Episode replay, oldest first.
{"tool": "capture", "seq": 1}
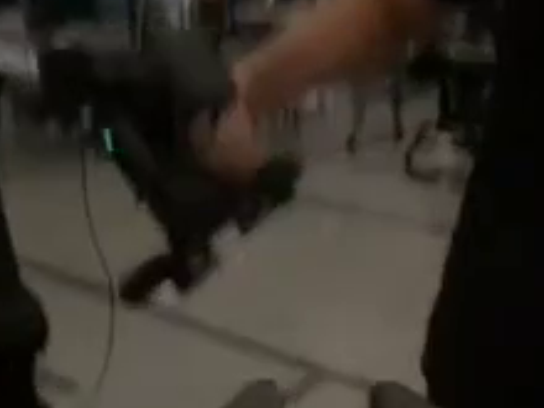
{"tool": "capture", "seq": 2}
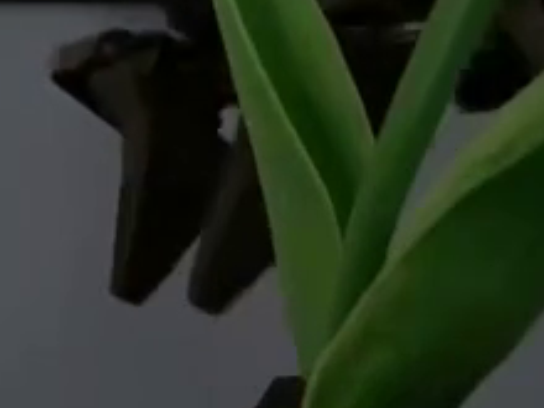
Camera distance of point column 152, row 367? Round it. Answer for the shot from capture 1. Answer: The depth is 2.8 m.
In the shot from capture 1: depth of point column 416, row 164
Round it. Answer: I'd estimate 5.4 m.
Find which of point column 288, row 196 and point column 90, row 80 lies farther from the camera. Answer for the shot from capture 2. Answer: The farther one is point column 90, row 80.
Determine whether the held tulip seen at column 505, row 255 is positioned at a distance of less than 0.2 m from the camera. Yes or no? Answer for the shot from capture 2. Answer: yes
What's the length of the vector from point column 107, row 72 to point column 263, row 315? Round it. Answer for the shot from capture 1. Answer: Roughly 2.7 m in a straight line.
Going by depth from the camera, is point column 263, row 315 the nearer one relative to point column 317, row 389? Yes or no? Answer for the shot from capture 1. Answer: no
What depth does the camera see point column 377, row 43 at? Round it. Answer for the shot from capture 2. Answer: The camera is 0.2 m from point column 377, row 43.
